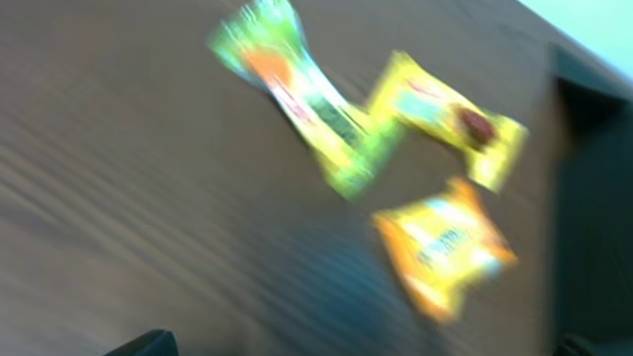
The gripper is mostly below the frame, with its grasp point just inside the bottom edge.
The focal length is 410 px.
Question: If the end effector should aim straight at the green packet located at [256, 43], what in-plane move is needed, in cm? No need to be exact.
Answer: left: 6 centimeters and up: 6 centimeters

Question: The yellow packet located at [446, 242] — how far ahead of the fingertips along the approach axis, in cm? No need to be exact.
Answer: 13 centimeters

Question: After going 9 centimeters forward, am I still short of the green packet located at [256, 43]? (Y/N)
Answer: Y

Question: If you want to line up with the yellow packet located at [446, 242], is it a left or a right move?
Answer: right

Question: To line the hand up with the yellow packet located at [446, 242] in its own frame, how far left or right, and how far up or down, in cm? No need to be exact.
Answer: right: 5 centimeters and down: 4 centimeters

